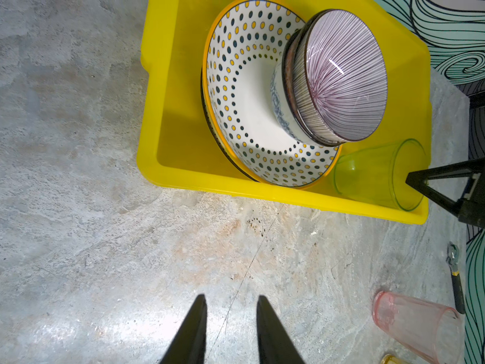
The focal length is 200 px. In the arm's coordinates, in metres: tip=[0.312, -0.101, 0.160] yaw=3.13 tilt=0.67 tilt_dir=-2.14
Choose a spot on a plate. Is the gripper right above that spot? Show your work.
Plate: at (258, 158)
Going straight down, the gripper lands at: (176, 246)
Gap right in the image ≈ 0.088 m
Gap up in the image ≈ 0.095 m
Image right, in the arm's axes = (cos(yaw), sin(yaw)) = (cos(3.13), sin(3.13)) = (-1.000, 0.012)
Image up, in the arm's axes = (-sin(yaw), cos(yaw)) = (-0.012, -1.000)
Move = gap right * image right + gap up * image up = 0.088 * (-1.000, 0.012) + 0.095 * (-0.012, -1.000) = (-0.089, -0.094) m
New position = tip + move = (0.312, -0.101) + (-0.089, -0.094) = (0.223, -0.195) m
Length of the move = sqrt((-0.089)^2 + (-0.094)^2) = 0.129 m
Lined up (within 0.02 m)? 0.129 >= 0.02, so no
